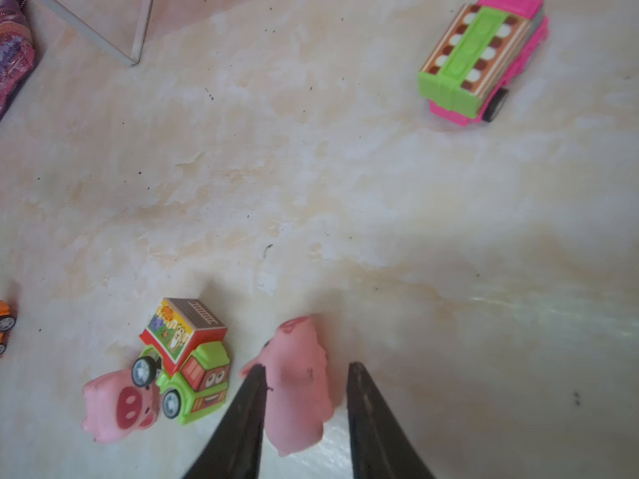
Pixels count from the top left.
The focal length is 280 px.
### To get the pink vehicle located at (481, 53) sliding away from the pink pig located at (292, 357), which side of it do I hit, right or left, camera view? Return JSON.
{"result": "left"}

### In a photo editor, should I drag the pink vehicle located at (481, 53) left or right to bring it horizontally closer to the pink pig located at (292, 357)? Return JSON.
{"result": "left"}

